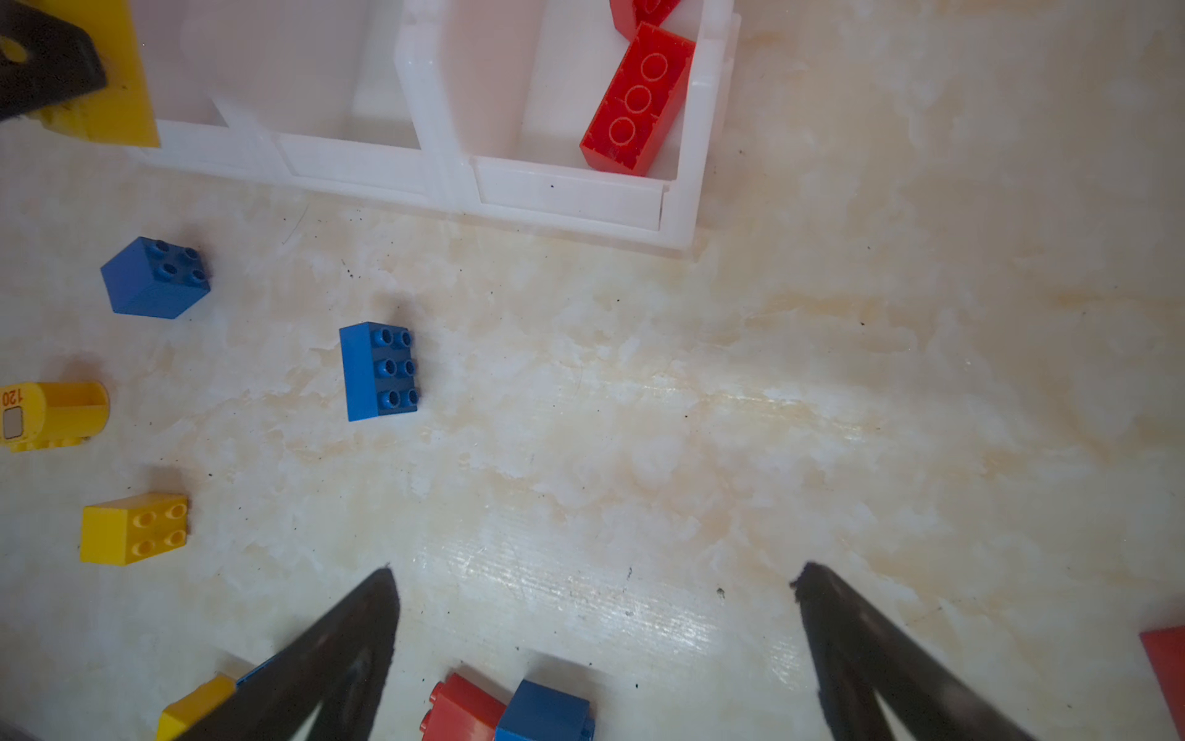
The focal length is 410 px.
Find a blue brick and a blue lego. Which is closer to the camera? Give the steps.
Blue brick: at (545, 714), depth: about 20.5 cm
Blue lego: at (154, 276), depth: about 25.9 cm
Comparison: 20.5 < 25.9
Closer: blue brick
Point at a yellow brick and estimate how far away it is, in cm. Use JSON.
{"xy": [133, 528], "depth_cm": 25.5}
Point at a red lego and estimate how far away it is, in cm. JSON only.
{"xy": [644, 99], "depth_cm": 20.6}
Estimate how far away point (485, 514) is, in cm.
23.5
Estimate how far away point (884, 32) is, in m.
0.201
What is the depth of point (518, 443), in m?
0.233
